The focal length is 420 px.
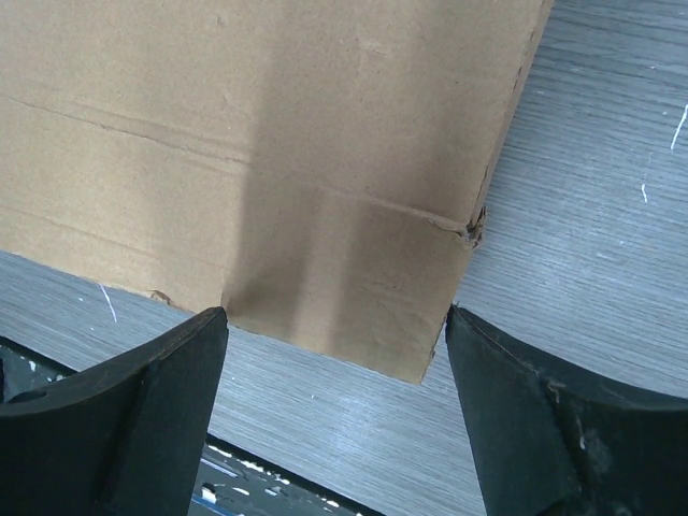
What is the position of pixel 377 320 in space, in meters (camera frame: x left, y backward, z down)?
(-0.013, -0.138, 0.019)

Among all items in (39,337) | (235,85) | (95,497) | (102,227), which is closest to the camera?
(95,497)

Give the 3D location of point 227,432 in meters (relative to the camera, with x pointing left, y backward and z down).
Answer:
(0.079, -0.298, 0.120)

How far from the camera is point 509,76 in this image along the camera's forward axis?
10.9 cm

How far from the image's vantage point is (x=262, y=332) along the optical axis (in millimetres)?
149

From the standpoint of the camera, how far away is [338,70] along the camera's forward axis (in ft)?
0.391

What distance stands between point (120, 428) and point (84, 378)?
0.048ft

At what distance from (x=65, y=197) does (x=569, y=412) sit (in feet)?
0.548

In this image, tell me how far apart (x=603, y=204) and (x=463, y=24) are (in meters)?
0.114

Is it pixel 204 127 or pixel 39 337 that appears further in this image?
pixel 39 337

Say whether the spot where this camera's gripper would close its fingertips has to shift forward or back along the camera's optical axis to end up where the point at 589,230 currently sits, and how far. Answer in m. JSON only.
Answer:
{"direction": "forward", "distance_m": 0.035}

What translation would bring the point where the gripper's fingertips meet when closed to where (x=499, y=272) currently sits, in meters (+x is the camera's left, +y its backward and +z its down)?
(-0.080, -0.053, -0.013)

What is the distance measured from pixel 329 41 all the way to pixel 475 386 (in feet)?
0.343

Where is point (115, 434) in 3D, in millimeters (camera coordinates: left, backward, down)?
(41, -77, 32)

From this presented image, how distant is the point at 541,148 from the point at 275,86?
0.389 ft

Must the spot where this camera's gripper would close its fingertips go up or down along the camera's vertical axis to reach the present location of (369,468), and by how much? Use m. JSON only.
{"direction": "down", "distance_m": 0.114}

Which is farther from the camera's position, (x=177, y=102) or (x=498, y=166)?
(x=498, y=166)

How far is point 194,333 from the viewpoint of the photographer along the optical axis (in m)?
0.118

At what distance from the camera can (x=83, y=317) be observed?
30.2cm

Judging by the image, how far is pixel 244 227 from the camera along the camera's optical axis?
0.455 ft

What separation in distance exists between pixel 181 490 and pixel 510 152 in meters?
0.175

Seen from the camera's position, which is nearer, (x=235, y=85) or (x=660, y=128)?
(x=235, y=85)

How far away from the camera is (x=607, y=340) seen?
19.8 cm

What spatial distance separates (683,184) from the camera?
0.168 m

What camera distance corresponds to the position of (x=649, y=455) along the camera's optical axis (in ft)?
0.174

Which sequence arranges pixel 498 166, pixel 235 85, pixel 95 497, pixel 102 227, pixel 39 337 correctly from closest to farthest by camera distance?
1. pixel 95 497
2. pixel 235 85
3. pixel 102 227
4. pixel 498 166
5. pixel 39 337

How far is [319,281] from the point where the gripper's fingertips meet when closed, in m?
0.017
